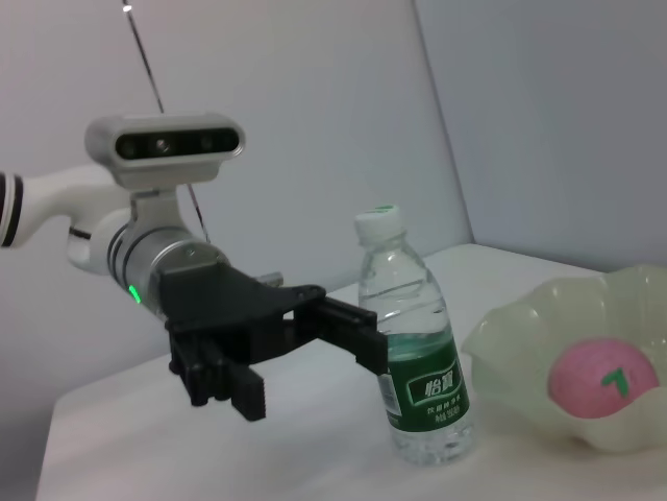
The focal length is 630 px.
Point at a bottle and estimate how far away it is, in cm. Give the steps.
Position in the image: (424, 396)
Endpoints: (379, 207), (441, 463)
Size in the image = sqrt((441 - 379)**2 + (463 - 207)**2) = 263 px
True size ~ 17.9 cm
Depth = focal length * true size / size in the image = 630 * 17.9 / 263 = 42.9 cm
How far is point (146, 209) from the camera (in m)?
0.411
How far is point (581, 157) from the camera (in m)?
0.684
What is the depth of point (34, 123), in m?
0.746
